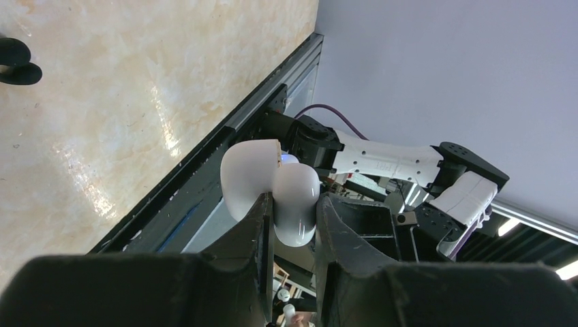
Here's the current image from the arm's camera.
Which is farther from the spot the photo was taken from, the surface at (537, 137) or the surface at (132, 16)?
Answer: surface at (537, 137)
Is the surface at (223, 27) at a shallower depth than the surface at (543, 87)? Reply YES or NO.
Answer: YES
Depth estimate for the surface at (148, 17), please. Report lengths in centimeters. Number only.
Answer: 23.9
